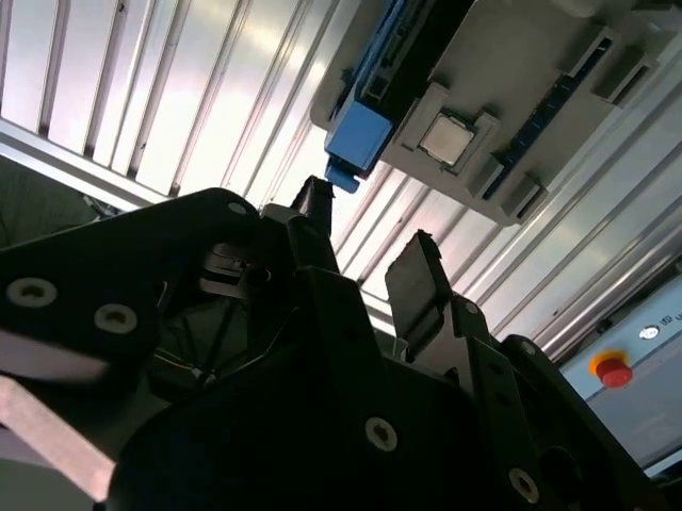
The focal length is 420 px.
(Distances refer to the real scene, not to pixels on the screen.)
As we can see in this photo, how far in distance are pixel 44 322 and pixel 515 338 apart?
0.110m

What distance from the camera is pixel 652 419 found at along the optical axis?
47.1 centimetres

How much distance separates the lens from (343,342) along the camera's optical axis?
77 millimetres

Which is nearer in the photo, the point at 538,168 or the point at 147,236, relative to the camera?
the point at 147,236

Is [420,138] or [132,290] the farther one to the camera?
[420,138]

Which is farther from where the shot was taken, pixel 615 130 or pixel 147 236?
pixel 615 130

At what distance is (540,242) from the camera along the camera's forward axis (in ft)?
1.312

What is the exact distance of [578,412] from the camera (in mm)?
97

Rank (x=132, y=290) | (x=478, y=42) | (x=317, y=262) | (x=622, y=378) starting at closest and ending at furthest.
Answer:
(x=132, y=290), (x=317, y=262), (x=478, y=42), (x=622, y=378)

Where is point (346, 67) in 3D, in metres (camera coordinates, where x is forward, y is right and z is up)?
(0.323, 0.006, 0.143)

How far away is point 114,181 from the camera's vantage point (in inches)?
15.29

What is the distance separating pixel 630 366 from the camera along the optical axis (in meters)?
0.422

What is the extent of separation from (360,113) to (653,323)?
37.3cm

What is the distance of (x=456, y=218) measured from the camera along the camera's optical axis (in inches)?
15.43

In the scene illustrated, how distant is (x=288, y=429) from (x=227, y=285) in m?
0.046

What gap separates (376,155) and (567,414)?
138 millimetres

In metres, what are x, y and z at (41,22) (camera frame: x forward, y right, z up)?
(0.324, -0.230, 0.179)

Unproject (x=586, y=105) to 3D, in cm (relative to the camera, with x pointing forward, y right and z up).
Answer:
(32.6, 19.3, 11.5)

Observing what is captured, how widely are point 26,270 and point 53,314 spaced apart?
0.035 ft

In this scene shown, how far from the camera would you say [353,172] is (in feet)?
0.677

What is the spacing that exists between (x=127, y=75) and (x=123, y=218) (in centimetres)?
31.7

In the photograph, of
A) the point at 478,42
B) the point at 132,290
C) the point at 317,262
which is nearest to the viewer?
the point at 132,290

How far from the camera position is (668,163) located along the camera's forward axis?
35.5cm
